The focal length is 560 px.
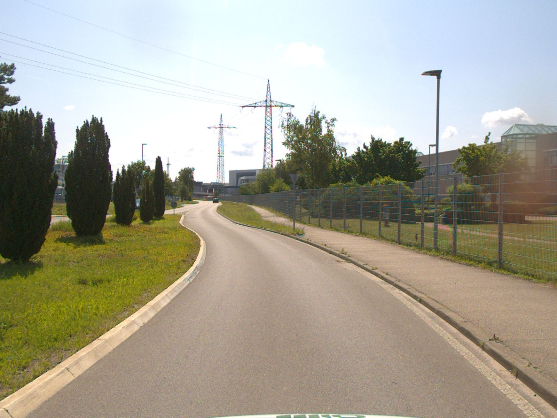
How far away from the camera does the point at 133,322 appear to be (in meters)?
6.87

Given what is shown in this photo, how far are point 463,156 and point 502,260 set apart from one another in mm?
25594

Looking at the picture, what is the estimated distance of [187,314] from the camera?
802 cm

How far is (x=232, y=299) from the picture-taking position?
925cm

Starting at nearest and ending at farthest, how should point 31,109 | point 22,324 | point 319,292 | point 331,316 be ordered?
point 22,324 → point 331,316 → point 319,292 → point 31,109

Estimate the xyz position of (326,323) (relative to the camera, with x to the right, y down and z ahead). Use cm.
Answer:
(64, 144, 742)

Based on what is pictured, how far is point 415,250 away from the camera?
56.1 ft

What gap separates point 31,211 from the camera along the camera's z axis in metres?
12.0

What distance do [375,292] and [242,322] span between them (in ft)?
11.4

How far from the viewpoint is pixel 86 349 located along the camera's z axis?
5.63 metres

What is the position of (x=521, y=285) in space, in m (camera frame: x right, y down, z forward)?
(4.33, 1.30, 9.94)

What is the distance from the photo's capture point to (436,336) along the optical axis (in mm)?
6783

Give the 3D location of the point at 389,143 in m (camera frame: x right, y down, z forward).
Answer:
(13.22, -7.44, 66.37)

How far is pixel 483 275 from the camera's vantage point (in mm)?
11344

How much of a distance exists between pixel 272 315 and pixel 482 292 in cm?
380

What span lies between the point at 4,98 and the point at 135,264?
30.9 meters

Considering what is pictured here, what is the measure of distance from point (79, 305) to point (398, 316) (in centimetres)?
443

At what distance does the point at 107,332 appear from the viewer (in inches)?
250

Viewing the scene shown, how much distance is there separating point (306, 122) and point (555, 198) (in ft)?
126

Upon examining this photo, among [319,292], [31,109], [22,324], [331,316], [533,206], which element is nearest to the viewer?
[22,324]

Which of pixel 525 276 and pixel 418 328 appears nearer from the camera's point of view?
pixel 418 328

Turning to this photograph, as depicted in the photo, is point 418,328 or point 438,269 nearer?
point 418,328

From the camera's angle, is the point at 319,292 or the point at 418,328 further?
the point at 319,292
